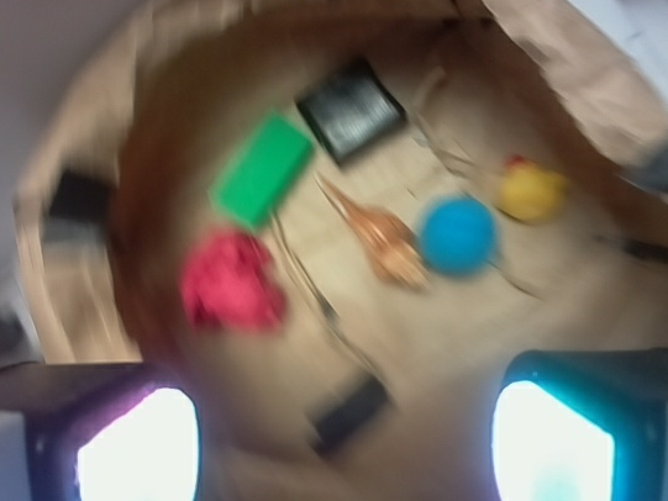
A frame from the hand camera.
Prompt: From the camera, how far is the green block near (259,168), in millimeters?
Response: 231 mm.

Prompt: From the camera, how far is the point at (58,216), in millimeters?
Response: 151 mm.

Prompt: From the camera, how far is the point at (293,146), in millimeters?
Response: 231 mm.

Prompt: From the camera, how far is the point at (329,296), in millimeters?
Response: 236 mm.

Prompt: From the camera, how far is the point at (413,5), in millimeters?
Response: 175 mm.

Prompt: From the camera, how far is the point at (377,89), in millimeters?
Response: 218 mm.

